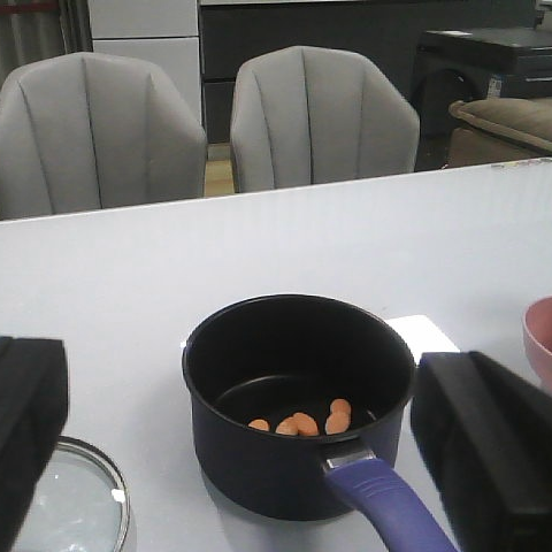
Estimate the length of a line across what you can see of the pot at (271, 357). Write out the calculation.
Real size: about 15.3 cm
Opposite edges: (197, 457), (401, 414)
Size in pixels = sqrt((401 - 197)^2 + (457 - 414)^2) = 208 px
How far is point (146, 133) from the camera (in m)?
1.34
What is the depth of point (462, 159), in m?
1.89
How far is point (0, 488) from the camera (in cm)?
7.8
